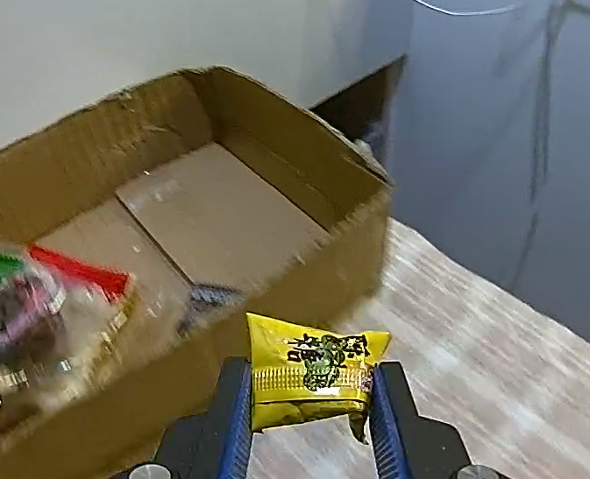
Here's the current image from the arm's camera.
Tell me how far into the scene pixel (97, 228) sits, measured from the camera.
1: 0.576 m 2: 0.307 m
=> 2: 0.307 m
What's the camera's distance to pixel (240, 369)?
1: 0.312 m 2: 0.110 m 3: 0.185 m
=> 2: 0.110 m
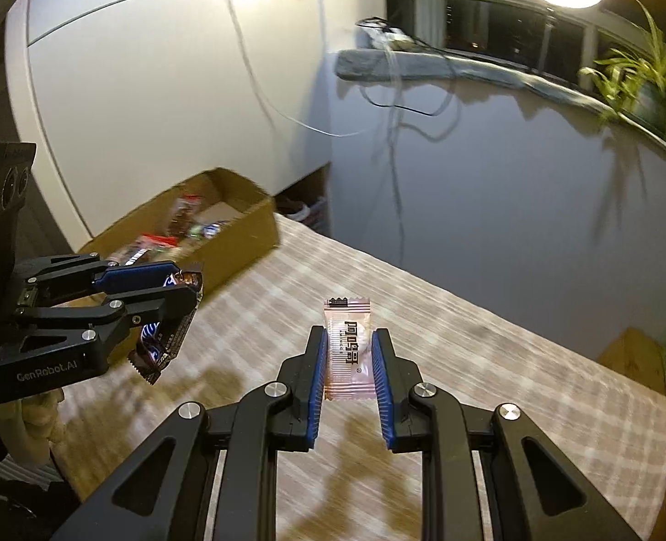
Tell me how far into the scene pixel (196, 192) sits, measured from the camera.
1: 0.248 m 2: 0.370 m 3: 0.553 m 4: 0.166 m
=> 2: 0.370 m
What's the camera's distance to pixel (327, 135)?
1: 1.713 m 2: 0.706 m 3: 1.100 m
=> 2: 0.706 m
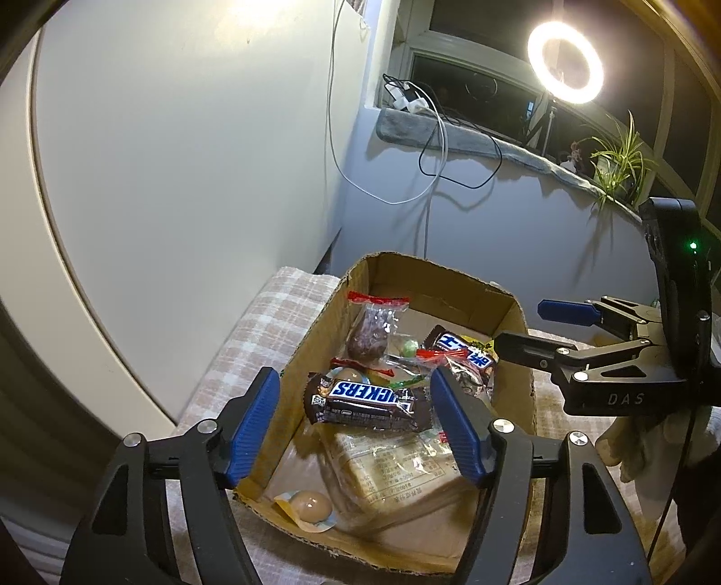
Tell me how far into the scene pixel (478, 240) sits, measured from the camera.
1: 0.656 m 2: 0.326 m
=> 1: 0.656 m
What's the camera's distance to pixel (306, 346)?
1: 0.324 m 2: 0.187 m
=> 2: 0.187 m
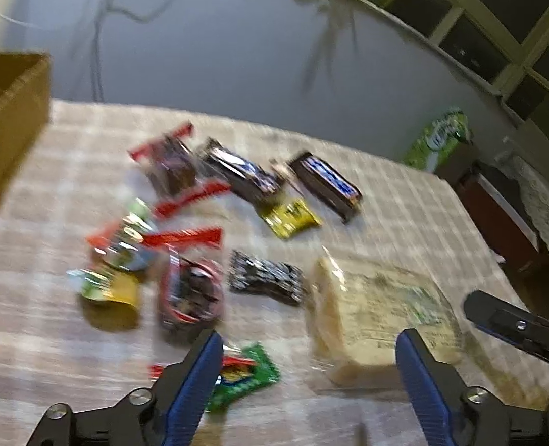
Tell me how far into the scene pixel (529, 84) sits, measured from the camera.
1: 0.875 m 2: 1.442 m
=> 2: 1.442 m
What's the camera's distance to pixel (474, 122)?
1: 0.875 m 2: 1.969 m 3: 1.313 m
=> 1: 0.875 m
